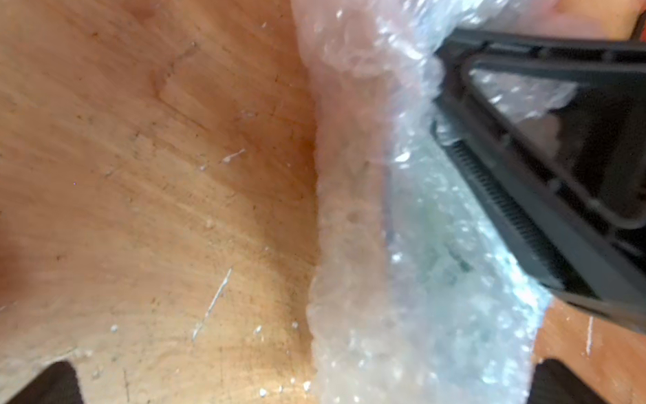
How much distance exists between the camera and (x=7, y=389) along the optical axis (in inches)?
4.43

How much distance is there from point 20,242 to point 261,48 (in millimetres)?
87

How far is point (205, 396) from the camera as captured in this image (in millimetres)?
152

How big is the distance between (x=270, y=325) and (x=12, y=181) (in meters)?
0.093

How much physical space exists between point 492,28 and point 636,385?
479 mm

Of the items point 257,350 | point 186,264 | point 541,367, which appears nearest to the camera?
point 541,367

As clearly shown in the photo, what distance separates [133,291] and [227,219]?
34 mm

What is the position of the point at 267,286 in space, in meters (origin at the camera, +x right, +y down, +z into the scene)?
(-0.019, 0.026, 0.164)

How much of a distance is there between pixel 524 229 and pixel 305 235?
0.072 metres

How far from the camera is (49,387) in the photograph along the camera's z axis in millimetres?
89

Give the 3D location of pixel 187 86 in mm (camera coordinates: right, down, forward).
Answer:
(-40, -32, 132)

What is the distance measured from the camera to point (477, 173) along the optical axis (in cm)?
14.7

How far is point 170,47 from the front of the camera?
127 millimetres

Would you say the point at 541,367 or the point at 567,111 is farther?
the point at 567,111

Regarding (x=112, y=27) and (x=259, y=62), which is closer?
(x=112, y=27)

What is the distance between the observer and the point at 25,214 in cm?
10.9

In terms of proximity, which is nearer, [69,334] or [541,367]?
[541,367]

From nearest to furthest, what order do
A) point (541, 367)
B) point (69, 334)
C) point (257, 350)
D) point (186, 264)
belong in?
point (541, 367), point (69, 334), point (186, 264), point (257, 350)

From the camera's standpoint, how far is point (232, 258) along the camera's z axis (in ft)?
0.499

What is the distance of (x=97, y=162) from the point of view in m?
0.118

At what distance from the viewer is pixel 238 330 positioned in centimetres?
15.7

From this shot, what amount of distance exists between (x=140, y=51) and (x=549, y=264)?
131mm

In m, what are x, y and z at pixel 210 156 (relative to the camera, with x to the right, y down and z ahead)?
(-0.035, -0.014, 0.141)
